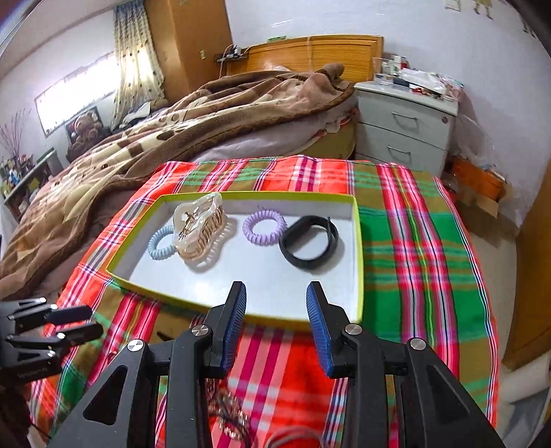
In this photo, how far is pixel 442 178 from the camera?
0.750 metres

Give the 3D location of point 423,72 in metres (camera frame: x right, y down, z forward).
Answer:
(0.640, -0.668, 0.616)

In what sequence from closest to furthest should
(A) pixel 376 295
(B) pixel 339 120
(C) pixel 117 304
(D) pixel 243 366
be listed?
(D) pixel 243 366 < (A) pixel 376 295 < (C) pixel 117 304 < (B) pixel 339 120

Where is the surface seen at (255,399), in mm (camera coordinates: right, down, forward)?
(-16, 138, 132)

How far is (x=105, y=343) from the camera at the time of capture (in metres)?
0.167

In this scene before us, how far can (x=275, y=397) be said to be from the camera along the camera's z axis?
0.131 metres

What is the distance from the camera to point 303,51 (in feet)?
3.605

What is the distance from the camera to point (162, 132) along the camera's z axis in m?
0.779

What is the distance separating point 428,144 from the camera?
0.617 meters

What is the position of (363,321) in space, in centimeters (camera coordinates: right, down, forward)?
(7.7, 8.4, 16.7)

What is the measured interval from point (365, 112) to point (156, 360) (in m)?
0.925

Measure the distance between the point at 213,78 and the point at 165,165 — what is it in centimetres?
175.1

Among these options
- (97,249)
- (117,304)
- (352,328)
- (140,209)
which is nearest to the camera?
(352,328)

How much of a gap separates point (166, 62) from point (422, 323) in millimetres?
2583

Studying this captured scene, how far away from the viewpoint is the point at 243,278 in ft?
0.709

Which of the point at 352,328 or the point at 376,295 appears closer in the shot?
the point at 352,328

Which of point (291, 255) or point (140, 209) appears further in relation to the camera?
point (140, 209)

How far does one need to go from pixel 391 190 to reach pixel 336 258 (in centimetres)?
15.7

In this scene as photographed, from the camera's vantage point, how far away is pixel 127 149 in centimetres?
74.3

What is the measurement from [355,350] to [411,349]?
0.022 meters

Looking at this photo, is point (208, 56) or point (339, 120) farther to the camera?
point (208, 56)

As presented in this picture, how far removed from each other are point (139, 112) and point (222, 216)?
2396mm

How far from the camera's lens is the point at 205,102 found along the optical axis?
1.117m
